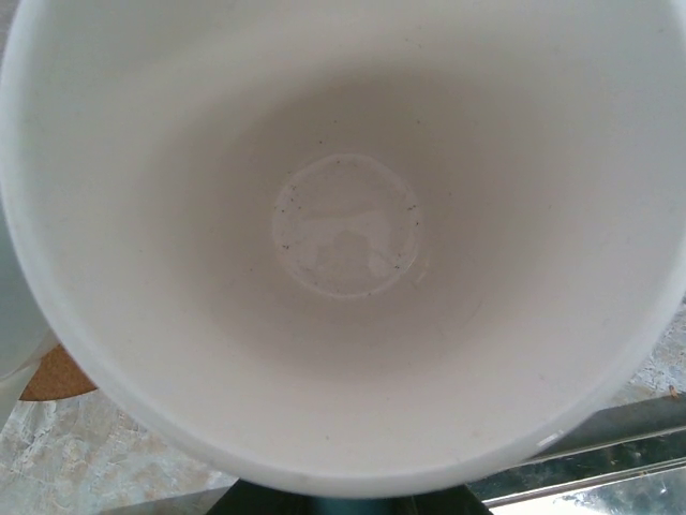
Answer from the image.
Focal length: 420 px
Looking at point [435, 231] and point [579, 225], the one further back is point [435, 231].
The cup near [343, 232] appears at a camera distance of 145mm.
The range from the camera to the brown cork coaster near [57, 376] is 149mm.
